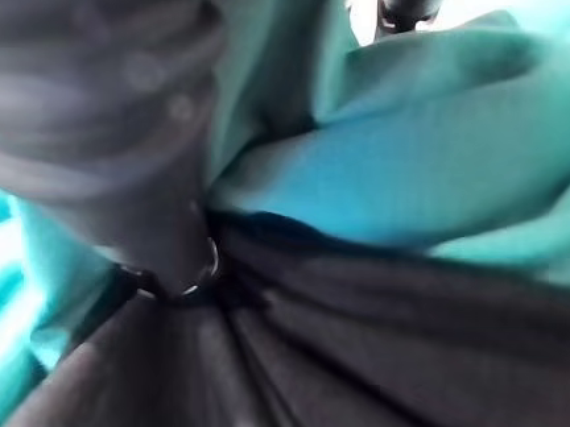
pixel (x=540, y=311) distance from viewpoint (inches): 3.0
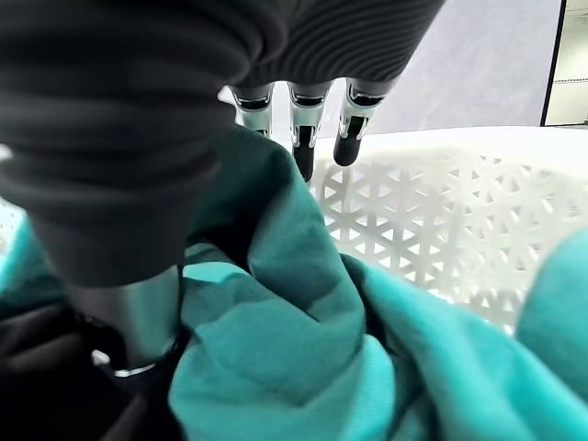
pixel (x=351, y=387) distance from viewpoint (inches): 2.5
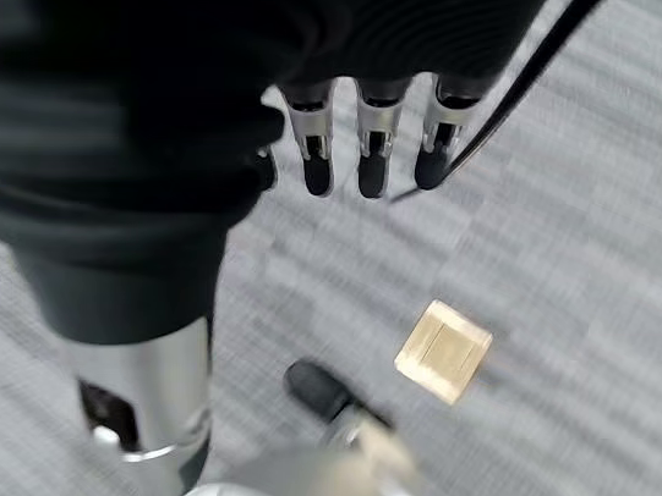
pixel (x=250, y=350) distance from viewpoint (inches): 23.4
